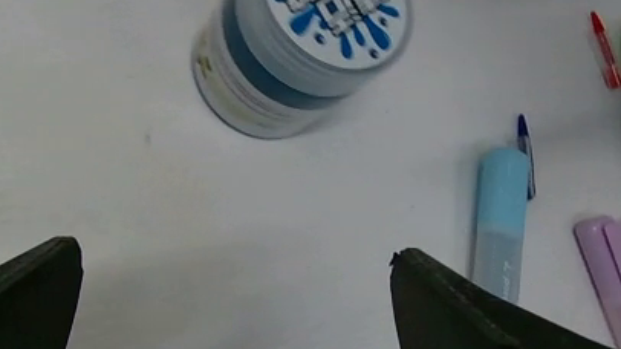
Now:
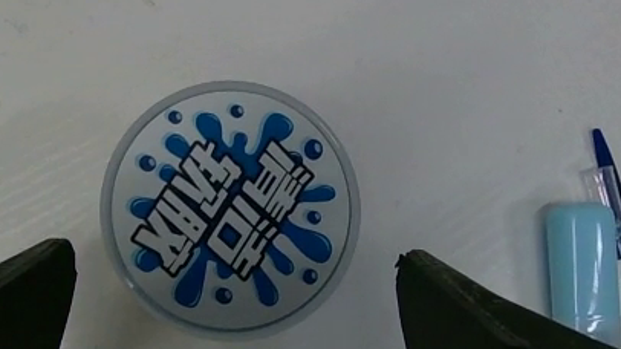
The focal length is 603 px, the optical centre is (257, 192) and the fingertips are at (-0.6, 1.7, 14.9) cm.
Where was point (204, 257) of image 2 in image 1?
[312, 12]
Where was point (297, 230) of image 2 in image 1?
[372, 24]
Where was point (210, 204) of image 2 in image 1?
out of view
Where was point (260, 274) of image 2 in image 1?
[345, 38]
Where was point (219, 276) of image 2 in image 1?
[319, 26]
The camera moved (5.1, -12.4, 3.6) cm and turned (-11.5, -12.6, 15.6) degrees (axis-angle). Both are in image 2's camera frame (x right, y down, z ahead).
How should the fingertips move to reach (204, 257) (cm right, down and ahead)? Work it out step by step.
Same point in image 1: (312, 12)
Lens distortion: small
Without the rotation = (312, 12) rotated by (11.5, 12.6, -15.6) degrees = (385, -168)
Disparity in y = -168 - 257 = -425 px
Pixels from centre = -168 - 192 = -360 px
Depth = (focal length · move down - pixels from centre · move ahead) / disparity = (603 · (-12.4) - (-360) · 3.6) / (-425) = (-7477.2 - (-1296)) / (-425) = -6181.2 / (-425) = 14.5 cm
Right of the camera = (x - centre x) · depth / focal length = (204 - 257) · 14.5 / 603 = -1.3 cm
Down from the camera = (y - centre y) · depth / focal length = (257 - 192) · 14.5 / 603 = 1.6 cm
From the fingertips = (right, down, depth) - fingertips = (-1.3, 1.6, 14.5) - (-0.6, 1.7, 14.9) = (-0.7, -0.1, -0.4) cm
Between the fingers? yes
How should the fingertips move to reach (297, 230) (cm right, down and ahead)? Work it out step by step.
Same point in image 1: (372, 24)
Lens distortion: small
Without the rotation = (372, 24) rotated by (11.5, 12.6, -15.6) degrees = (457, -181)
Disparity in y = -181 - 230 = -411 px
Pixels from centre = -181 - 192 = -373 px
Depth = (focal length · move down - pixels from centre · move ahead) / disparity = (603 · (-12.4) - (-373) · 3.6) / (-411) = (-7477.2 - (-1342.8)) / (-411) = -6134.4 / (-411) = 14.9 cm
Right of the camera = (x - centre x) · depth / focal length = (297 - 257) · 14.9 / 603 = 1.0 cm
Down from the camera = (y - centre y) · depth / focal length = (230 - 192) · 14.9 / 603 = 0.9 cm
From the fingertips = (right, down, depth) - fingertips = (1.0, 0.9, 14.9) - (-0.6, 1.7, 14.9) = (1.6, -0.8, 0.0) cm
Between the fingers? maybe
